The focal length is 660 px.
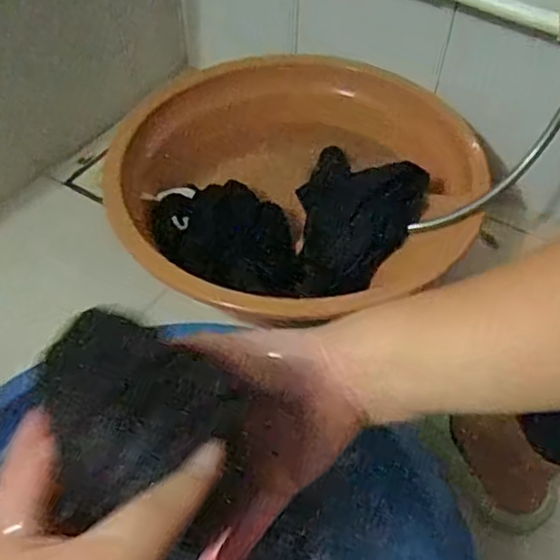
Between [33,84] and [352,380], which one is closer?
[352,380]

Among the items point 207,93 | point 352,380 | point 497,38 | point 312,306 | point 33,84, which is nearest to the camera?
point 352,380

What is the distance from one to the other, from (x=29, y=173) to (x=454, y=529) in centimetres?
83.9

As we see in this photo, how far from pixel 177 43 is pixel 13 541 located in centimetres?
105.1

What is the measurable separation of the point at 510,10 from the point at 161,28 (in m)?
0.606

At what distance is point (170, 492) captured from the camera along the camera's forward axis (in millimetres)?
226

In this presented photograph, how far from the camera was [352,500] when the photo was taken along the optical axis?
67.0 cm

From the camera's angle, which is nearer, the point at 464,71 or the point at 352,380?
the point at 352,380

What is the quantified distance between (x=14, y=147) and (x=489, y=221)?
30.14 inches

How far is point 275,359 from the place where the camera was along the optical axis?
35.3cm

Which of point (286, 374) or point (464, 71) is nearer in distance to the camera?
point (286, 374)

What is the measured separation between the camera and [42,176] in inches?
43.55

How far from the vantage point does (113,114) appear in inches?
44.66

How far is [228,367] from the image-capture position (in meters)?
0.359

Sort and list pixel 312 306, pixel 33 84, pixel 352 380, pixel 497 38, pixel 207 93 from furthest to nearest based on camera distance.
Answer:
pixel 33 84 → pixel 207 93 → pixel 497 38 → pixel 312 306 → pixel 352 380

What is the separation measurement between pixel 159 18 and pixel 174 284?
23.52 inches

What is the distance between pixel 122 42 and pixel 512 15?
0.650 m

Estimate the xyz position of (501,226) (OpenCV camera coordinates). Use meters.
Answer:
(0.343, -0.082, 0.995)

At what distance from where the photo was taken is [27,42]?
1.048 meters

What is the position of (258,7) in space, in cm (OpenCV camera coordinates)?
(-3.6, -46.0, 108.9)

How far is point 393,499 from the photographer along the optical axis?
0.686 meters

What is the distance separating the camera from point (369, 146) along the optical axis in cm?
95.6

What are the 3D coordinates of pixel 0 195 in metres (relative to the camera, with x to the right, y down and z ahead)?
(-0.449, -0.137, 1.082)
